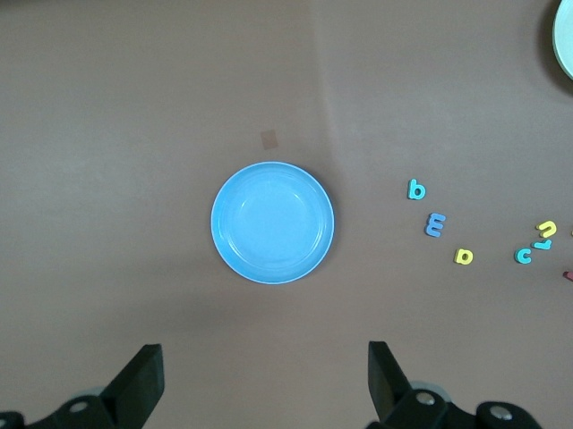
Q: the blue plate @ (x=271, y=214), width
A: 19.7 centimeters
